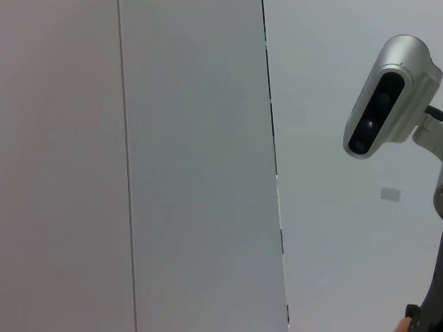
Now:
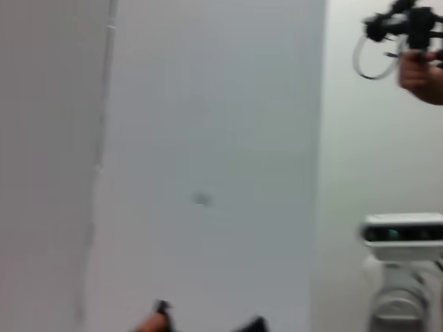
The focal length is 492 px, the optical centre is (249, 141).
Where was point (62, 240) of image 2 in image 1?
[240, 246]
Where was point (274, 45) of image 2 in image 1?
[428, 12]
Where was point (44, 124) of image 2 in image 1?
[209, 135]
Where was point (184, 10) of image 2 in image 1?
out of view
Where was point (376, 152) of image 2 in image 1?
out of view
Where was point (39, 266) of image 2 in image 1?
[224, 274]
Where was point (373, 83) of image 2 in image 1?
out of view
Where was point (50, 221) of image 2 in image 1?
[227, 228]
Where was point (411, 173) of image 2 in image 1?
out of view
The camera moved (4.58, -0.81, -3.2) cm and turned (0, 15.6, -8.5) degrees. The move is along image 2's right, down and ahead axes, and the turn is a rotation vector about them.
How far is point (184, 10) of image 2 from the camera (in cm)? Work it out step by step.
Same point in image 1: out of view, so can't triangulate
Depth ~ 92.6 cm
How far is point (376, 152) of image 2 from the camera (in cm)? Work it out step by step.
Same point in image 1: out of view, so can't triangulate
Depth ~ 153.8 cm
